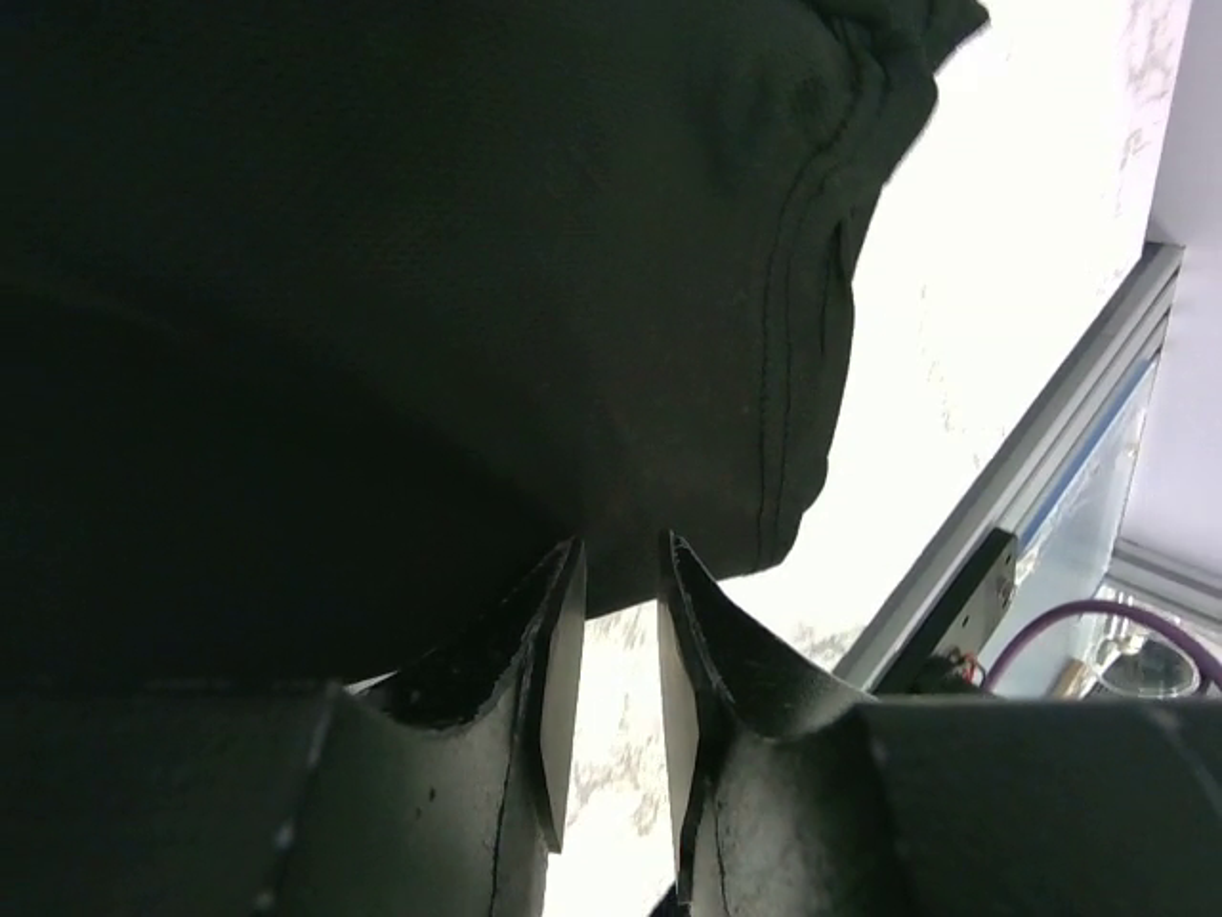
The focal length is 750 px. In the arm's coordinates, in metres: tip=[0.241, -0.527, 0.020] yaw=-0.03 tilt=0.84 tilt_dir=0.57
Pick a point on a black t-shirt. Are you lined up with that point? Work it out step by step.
Black t-shirt: pixel (396, 295)
Where the gripper would land if lowered straight down: (598, 547)
Offset right in the image ≈ -0.036 m
Offset up in the image ≈ 0.057 m
Image right, in the arm's axes = (cos(yaw), sin(yaw)) = (cos(-0.03), sin(-0.03)) = (1.000, -0.030)
Image up, in the arm's axes = (-sin(yaw), cos(yaw)) = (0.030, 1.000)
Move = offset right × image right + offset up × image up = -0.036 × (1.000, -0.030) + 0.057 × (0.030, 1.000) = (-0.034, 0.058) m
Goal = tip + move = (0.241, -0.527) + (-0.034, 0.058) = (0.207, -0.469) m
Distance to move = √((-0.034)² + 0.058²) = 0.067 m
Lined up (within 0.02 m)? 0.067 ≥ 0.02, so no
